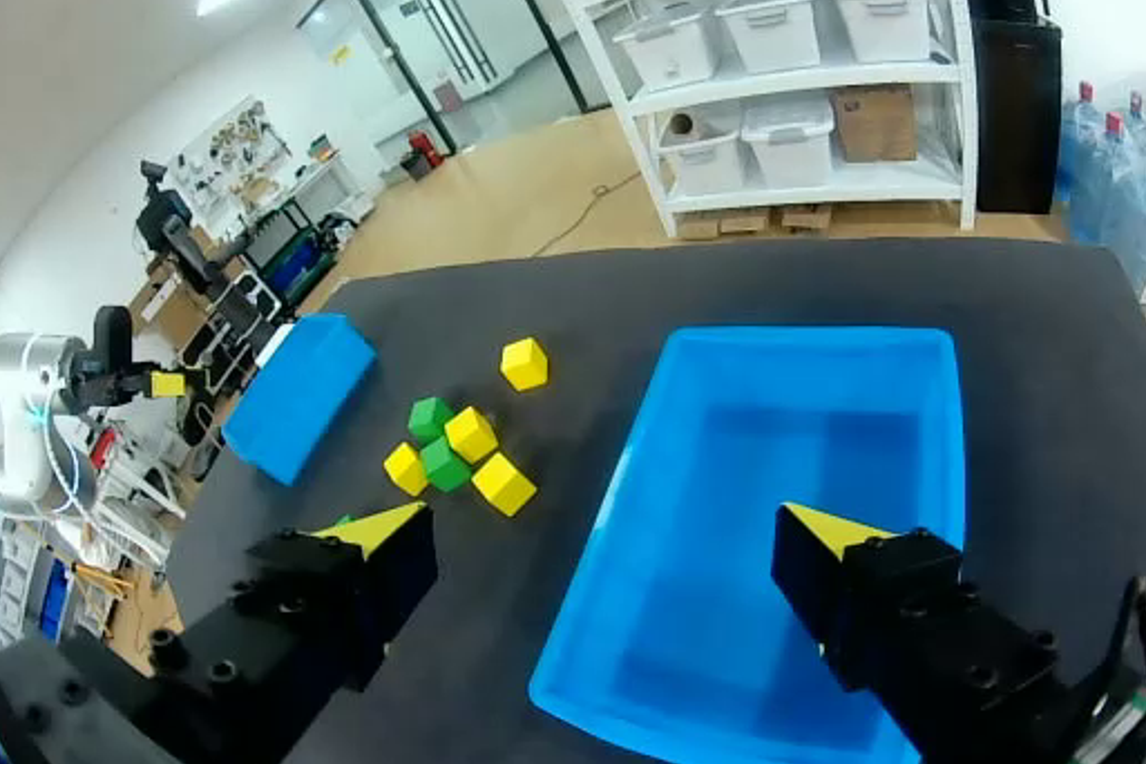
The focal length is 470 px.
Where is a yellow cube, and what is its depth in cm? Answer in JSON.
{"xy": [499, 479], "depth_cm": 32.1}
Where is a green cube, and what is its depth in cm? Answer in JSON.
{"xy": [443, 463], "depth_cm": 35.5}
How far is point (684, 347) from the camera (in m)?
0.286
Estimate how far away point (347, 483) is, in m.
0.429
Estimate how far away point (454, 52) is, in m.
3.296
